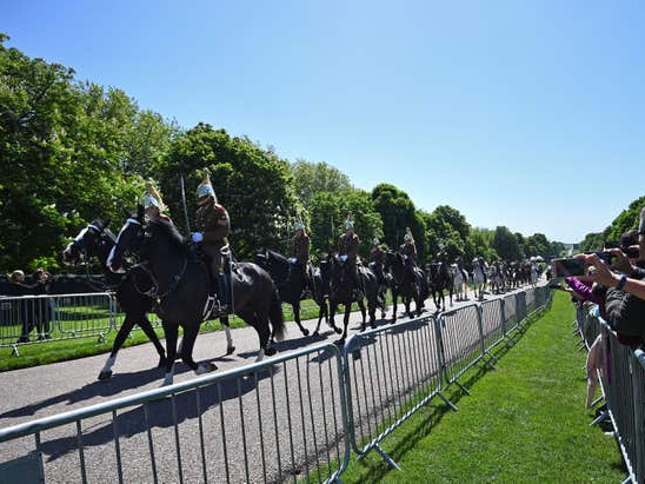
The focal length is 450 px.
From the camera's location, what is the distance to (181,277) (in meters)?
7.15

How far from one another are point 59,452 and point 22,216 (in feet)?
73.2

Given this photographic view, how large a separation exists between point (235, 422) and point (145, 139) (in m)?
43.8

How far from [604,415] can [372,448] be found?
310 cm

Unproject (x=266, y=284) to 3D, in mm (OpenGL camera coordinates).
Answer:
(-1142, -859, -9189)

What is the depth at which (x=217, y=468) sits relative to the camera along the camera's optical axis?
4056 millimetres

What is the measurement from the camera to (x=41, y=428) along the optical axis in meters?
1.90

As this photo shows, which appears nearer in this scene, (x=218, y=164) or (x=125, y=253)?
(x=125, y=253)

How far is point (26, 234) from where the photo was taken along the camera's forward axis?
22.0m

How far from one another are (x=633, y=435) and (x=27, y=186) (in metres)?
25.4

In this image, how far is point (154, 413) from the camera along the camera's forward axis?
5.46 meters

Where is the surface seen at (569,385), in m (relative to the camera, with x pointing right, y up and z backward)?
(4.04, -2.35, -7.57)

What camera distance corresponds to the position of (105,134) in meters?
29.4

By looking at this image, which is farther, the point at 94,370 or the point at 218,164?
the point at 218,164

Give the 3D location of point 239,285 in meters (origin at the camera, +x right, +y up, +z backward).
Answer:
(-1.55, -0.81, -8.42)

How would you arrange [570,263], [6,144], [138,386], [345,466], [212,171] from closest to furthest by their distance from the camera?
1. [345,466]
2. [570,263]
3. [138,386]
4. [6,144]
5. [212,171]

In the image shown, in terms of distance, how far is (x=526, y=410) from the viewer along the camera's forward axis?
613 centimetres

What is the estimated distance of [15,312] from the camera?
10.7m

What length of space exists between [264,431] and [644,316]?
364cm

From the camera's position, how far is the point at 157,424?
5.06 m

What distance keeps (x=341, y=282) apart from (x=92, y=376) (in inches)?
253

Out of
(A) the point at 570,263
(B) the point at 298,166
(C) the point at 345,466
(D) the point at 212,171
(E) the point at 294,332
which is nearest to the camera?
(C) the point at 345,466

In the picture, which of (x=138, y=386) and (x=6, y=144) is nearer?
(x=138, y=386)
